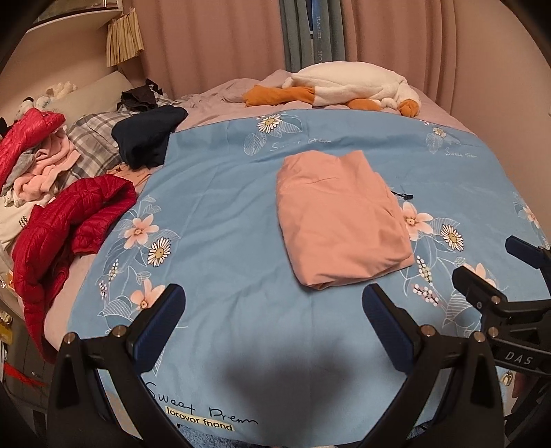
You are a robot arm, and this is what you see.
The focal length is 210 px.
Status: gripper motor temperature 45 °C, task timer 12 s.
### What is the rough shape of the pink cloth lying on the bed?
It is roughly a four-sided block with rounded corners.

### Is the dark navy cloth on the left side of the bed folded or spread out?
The dark navy cloth is folded up.

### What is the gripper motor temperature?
45 °C

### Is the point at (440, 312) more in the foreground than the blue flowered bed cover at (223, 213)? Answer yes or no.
yes

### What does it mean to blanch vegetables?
Boil briefly, then cool in ice water.

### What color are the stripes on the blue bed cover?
It has flowers, not stripes.

